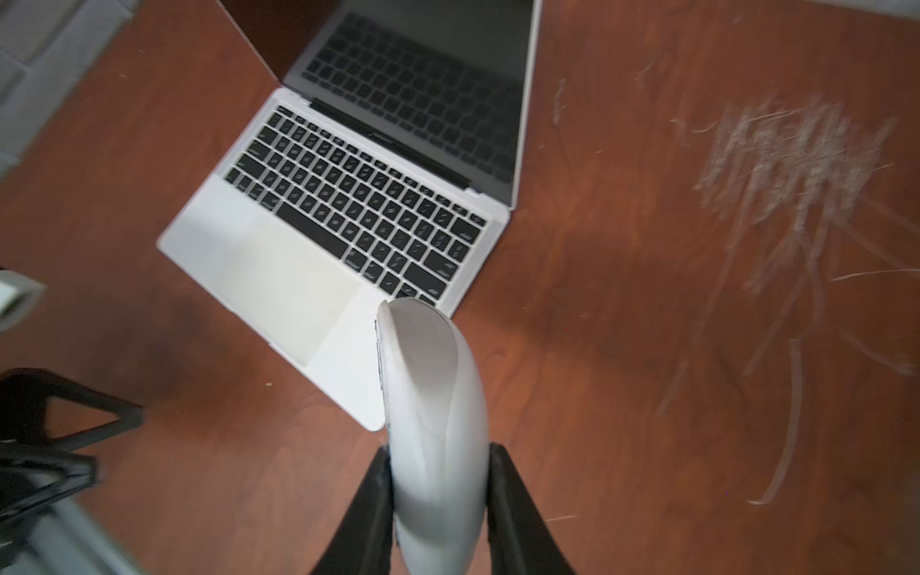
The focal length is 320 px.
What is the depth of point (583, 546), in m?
0.230
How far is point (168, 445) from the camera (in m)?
0.298
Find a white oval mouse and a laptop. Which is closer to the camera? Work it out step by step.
White oval mouse: at (419, 404), depth ≈ 7.9 cm
Laptop: at (352, 206), depth ≈ 32.6 cm
Depths: 7.9 < 32.6
Answer: white oval mouse
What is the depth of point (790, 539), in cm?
21.5
